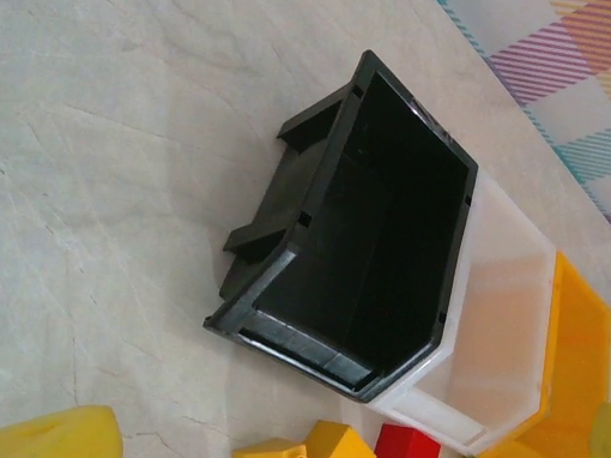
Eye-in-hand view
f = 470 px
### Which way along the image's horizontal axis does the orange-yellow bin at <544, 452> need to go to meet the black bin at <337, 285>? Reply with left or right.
left

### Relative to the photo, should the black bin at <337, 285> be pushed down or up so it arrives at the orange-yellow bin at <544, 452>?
down

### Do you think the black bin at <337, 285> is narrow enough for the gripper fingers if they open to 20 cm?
yes

